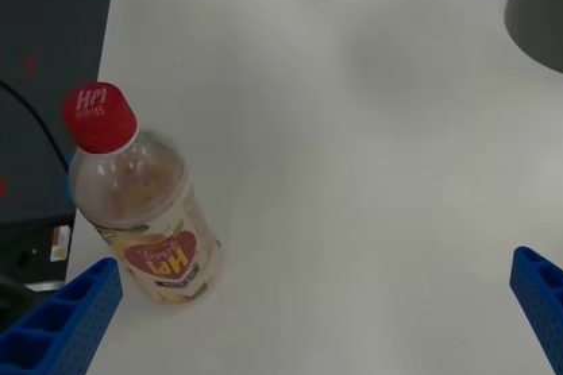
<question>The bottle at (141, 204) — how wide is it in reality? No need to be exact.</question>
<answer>Approximately 6 centimeters.</answer>
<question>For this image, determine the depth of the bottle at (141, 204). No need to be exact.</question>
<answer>That's 29 centimeters.</answer>
